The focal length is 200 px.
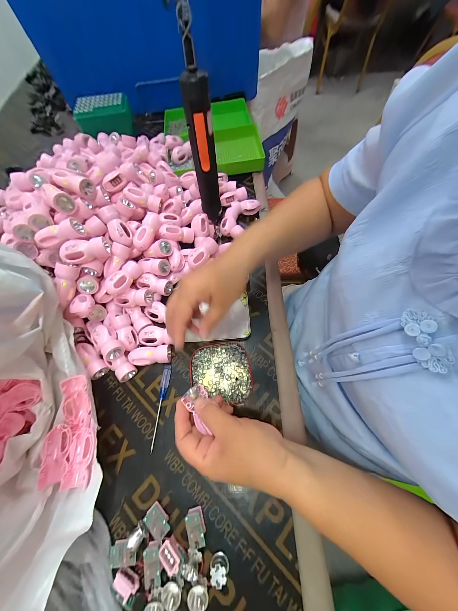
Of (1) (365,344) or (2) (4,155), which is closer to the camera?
(1) (365,344)

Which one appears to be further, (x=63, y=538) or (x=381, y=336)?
(x=63, y=538)

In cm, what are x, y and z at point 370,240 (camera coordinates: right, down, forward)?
(13.8, -6.3, 19.4)

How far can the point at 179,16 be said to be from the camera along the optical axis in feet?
0.602

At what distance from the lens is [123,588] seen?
0.235m

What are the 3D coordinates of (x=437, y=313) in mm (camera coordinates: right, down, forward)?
(163, 6, 156)

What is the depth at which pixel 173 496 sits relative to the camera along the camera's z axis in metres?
0.279

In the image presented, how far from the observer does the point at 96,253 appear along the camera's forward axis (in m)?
0.315

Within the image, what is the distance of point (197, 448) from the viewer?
0.219 metres

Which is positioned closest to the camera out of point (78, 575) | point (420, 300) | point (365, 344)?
point (420, 300)

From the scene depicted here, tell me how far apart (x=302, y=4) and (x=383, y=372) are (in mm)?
1522

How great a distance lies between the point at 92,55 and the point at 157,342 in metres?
0.986

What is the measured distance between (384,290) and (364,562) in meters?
0.263

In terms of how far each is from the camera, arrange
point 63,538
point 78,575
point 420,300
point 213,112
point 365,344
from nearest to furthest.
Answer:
point 420,300 → point 365,344 → point 63,538 → point 78,575 → point 213,112

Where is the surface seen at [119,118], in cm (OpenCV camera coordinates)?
(-28.0, -47.8, 51.0)

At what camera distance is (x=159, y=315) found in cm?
36.1

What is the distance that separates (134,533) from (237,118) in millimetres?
1029

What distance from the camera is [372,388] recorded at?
7.13 inches

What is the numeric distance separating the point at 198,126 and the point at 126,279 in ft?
0.783

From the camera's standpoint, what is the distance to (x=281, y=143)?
0.904 m

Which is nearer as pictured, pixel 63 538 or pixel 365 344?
pixel 365 344

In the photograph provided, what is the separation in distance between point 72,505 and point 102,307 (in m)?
0.271

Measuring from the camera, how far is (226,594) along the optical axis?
24.0 cm
